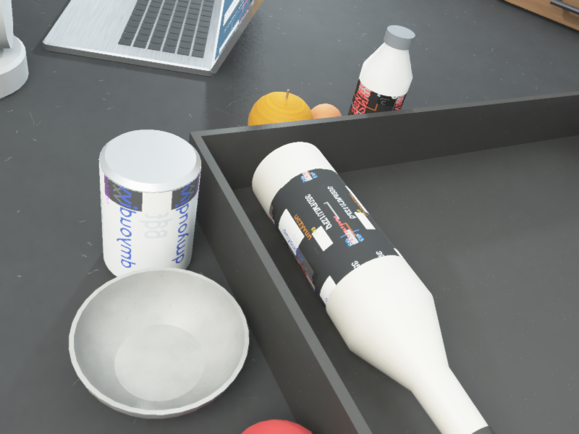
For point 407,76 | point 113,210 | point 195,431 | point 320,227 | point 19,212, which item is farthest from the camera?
point 407,76

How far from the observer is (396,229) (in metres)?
0.570

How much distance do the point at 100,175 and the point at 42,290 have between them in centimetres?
11.1

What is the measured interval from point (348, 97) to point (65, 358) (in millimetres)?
511

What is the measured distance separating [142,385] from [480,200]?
0.428 metres

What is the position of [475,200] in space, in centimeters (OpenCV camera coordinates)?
(21.4, -2.0, 63.6)

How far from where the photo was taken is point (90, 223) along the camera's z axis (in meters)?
0.499

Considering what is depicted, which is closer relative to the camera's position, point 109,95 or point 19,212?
point 19,212

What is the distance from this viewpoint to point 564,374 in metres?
0.473

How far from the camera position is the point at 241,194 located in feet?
1.849

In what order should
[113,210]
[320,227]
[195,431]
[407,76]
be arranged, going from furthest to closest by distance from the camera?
[407,76] → [320,227] → [113,210] → [195,431]

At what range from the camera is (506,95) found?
0.861 m

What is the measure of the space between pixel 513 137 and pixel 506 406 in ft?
1.340

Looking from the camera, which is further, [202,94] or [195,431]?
[202,94]

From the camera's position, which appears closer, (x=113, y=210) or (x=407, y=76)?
(x=113, y=210)

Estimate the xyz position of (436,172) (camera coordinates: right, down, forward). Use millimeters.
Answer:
(175, -53, 662)

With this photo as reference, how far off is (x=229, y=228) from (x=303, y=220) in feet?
0.204

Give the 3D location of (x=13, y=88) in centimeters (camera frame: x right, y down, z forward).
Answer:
(-30.5, -14.2, 61.3)

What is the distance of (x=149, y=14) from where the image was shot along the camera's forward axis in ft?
2.627

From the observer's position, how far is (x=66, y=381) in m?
0.386

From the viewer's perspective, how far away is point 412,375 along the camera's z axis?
38.7cm

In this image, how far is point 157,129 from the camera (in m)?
0.623

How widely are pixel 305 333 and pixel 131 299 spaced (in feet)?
0.474
